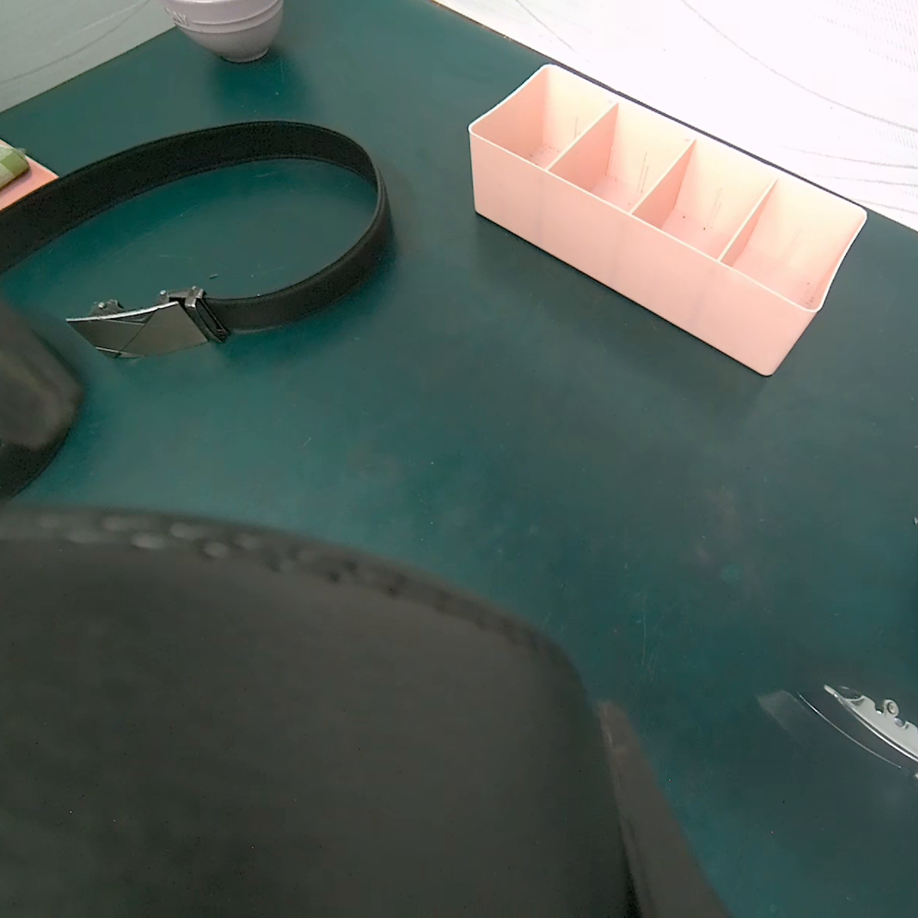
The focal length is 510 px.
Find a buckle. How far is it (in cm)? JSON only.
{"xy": [178, 323], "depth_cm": 36.7}
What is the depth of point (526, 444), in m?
0.370
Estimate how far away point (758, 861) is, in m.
0.265
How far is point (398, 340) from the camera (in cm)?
40.4
